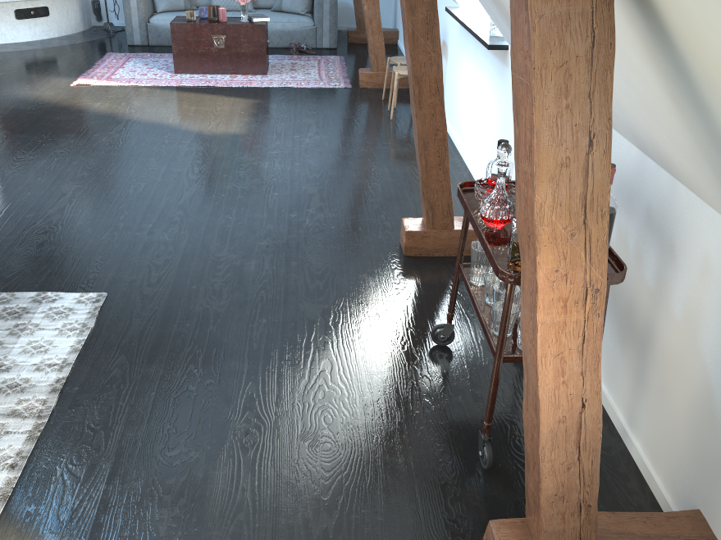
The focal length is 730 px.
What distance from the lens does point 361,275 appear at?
362 cm

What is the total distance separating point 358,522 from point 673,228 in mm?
1321

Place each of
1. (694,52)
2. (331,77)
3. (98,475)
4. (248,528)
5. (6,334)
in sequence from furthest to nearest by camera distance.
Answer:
1. (331,77)
2. (6,334)
3. (98,475)
4. (248,528)
5. (694,52)

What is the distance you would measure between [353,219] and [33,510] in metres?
2.46

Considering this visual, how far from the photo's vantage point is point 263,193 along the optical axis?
4537 millimetres

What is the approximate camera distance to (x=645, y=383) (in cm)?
242

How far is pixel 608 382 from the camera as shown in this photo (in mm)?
2729

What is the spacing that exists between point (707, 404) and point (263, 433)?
143cm

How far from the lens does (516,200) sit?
61.9 inches

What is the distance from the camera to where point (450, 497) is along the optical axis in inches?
91.0

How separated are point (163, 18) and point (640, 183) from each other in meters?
7.22

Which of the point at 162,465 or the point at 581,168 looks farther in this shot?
the point at 162,465

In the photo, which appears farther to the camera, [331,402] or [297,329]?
[297,329]

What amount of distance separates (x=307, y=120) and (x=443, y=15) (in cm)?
141

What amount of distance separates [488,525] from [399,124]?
170 inches

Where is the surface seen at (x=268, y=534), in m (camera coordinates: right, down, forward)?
(-0.27, 0.79, 2.16)

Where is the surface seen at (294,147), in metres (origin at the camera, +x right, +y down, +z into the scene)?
(-0.49, -0.91, 5.36)

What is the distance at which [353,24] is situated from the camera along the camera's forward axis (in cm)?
971

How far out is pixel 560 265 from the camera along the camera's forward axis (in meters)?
1.49

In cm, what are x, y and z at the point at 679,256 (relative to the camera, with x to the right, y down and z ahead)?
(97, -4, 220)

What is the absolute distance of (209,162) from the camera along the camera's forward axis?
5012 millimetres

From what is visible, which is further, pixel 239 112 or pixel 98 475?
pixel 239 112

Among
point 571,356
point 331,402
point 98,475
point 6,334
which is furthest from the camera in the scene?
point 6,334
